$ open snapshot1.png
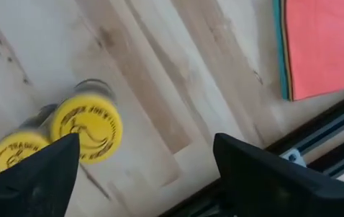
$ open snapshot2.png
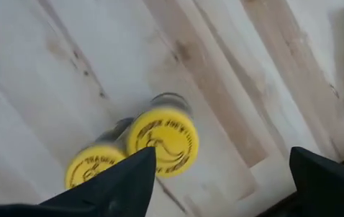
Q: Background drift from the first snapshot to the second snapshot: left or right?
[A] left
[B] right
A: [B] right
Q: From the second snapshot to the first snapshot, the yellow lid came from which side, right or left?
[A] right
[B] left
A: [A] right
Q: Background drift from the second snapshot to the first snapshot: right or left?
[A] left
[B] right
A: [A] left
